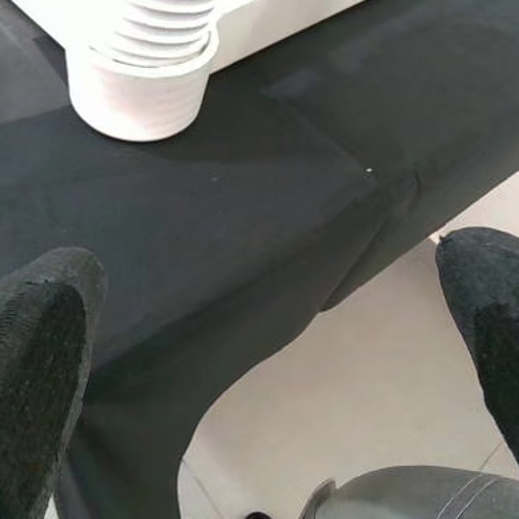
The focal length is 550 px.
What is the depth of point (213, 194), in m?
0.238
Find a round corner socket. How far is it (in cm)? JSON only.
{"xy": [131, 103], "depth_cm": 22.6}
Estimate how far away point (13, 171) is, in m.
0.221
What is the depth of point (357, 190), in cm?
26.2
